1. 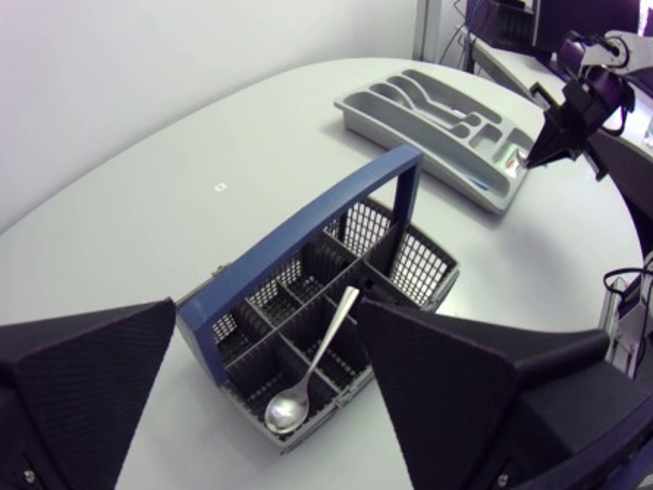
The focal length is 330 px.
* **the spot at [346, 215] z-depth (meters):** 0.37
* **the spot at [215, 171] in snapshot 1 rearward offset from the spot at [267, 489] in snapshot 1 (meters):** 0.28
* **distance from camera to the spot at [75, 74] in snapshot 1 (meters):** 0.42
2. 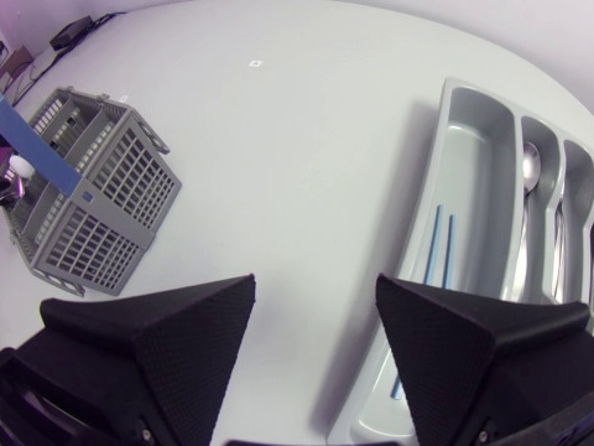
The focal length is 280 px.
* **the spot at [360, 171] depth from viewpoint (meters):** 0.27
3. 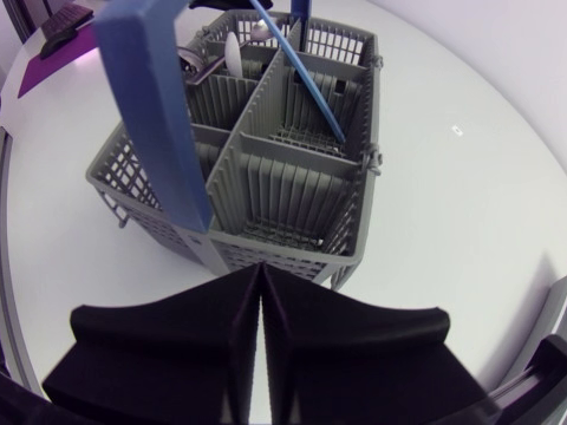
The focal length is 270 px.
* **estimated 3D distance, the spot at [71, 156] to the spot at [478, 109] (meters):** 0.63
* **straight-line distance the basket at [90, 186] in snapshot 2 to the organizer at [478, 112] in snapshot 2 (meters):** 0.37
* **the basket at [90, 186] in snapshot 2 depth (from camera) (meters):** 0.16
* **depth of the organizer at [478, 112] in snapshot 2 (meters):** 0.24
